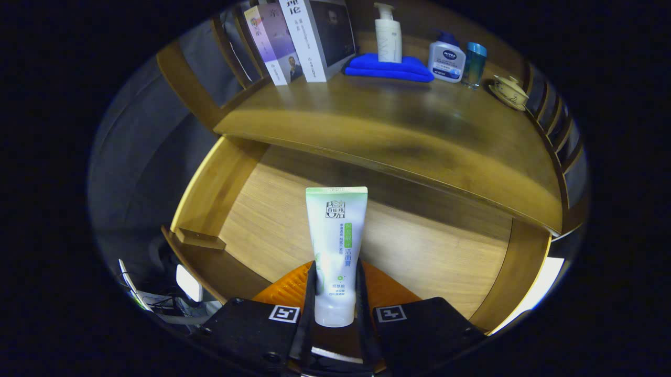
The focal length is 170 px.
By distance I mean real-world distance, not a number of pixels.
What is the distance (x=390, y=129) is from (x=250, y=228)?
25.7 cm

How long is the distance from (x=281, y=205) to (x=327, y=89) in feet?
0.686

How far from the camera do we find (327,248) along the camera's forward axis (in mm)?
117

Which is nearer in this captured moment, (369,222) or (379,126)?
(379,126)

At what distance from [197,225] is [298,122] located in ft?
0.799

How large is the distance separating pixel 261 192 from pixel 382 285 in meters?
0.252

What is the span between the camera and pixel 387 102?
16.0cm

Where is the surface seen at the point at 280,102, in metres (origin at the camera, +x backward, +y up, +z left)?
(-0.189, 0.144, 0.079)

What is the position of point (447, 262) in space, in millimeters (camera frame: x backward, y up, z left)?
(-193, -109, -155)

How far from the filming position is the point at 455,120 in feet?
0.453

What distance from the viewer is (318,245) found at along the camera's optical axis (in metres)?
0.117

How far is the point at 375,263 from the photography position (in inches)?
8.18

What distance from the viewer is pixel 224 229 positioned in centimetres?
25.8

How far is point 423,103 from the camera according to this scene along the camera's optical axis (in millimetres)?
155

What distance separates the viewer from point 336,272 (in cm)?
11.9

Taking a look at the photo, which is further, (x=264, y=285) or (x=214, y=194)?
(x=214, y=194)

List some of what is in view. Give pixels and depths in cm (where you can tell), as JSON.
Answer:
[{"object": "blue cap", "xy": [448, 39]}, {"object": "small lidded cup", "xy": [508, 91]}, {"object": "folded blue cloth", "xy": [389, 68]}, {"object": "open drawer", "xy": [272, 220], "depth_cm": 25.1}, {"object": "white tube", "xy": [336, 251], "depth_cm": 11.7}, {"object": "teal glass", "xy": [475, 64]}]
